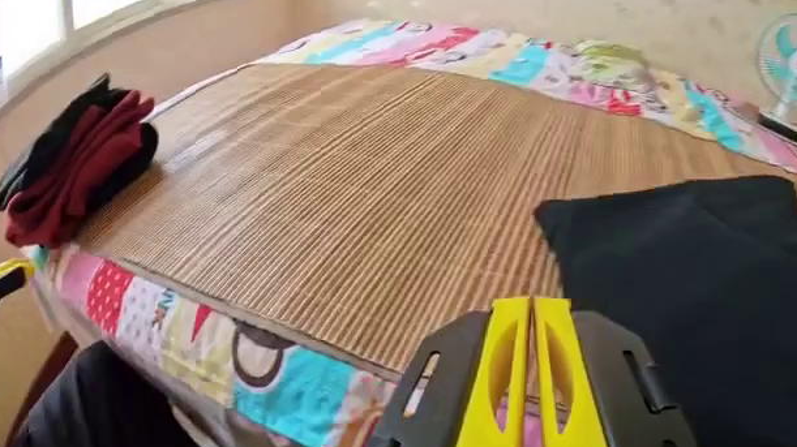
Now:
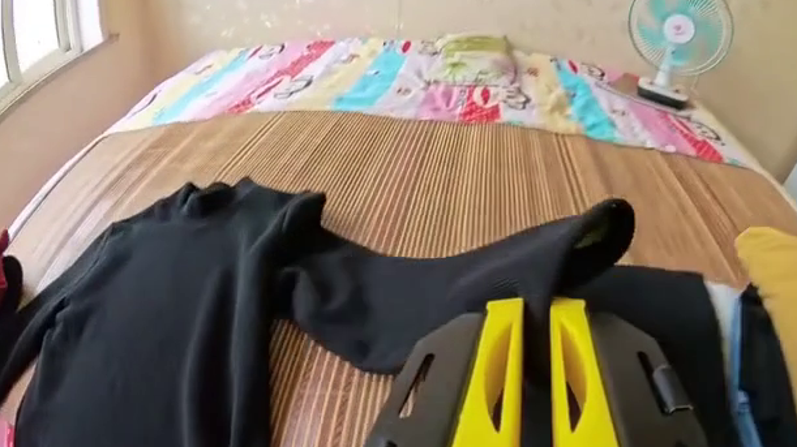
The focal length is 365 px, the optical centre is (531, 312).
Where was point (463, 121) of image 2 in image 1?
[611, 112]
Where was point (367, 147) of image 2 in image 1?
[526, 116]
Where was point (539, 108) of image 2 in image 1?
[675, 115]
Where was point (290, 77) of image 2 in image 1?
[443, 49]
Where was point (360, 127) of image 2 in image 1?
[518, 98]
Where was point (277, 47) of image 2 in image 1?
[424, 26]
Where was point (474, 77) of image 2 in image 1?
[614, 80]
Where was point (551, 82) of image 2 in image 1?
[682, 97]
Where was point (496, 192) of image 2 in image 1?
[646, 168]
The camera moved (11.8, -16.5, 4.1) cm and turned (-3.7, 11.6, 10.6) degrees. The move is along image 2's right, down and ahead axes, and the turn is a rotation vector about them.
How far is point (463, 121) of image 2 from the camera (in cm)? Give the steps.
Same point in image 1: (611, 112)
Lens distortion: too large to triangulate
Depth by eye ≈ 101.4 cm
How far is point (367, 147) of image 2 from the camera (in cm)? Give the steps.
Same point in image 1: (526, 116)
Lens distortion: too large to triangulate
Depth by eye ≈ 82.7 cm
